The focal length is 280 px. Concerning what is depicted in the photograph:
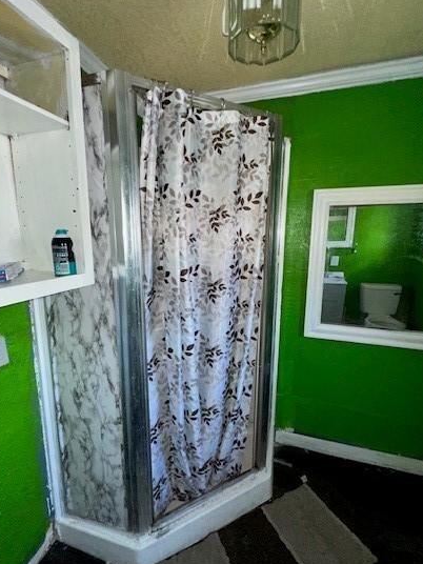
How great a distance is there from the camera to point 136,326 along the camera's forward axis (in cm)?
108

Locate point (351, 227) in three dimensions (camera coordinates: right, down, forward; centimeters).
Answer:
(86, -33, 176)

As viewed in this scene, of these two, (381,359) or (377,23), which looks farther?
(381,359)

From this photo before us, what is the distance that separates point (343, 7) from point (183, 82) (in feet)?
2.98

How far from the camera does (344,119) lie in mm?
1684

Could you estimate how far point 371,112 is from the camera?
163 cm

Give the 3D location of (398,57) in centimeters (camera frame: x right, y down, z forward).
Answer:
(96, -116, 148)

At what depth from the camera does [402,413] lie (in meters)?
1.78

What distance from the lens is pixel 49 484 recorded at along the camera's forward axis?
4.25 ft

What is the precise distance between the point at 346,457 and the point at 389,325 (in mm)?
950

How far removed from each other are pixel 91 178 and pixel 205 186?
0.46 meters

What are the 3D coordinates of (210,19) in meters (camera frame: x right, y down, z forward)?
(0.00, -1.10, 1.18)

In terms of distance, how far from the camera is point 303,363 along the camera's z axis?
6.39 ft

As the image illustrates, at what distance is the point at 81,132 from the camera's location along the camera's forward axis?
90 centimetres

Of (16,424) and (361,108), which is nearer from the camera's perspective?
(16,424)

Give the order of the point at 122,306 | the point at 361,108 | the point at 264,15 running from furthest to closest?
1. the point at 361,108
2. the point at 122,306
3. the point at 264,15

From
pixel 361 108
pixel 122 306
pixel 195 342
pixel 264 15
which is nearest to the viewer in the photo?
pixel 264 15

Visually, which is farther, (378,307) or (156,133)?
(378,307)

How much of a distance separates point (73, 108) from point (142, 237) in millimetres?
457

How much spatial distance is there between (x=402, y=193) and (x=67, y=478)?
229 centimetres

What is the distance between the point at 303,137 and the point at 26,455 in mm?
2204

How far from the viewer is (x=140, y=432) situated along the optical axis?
3.74ft

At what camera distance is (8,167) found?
3.07ft
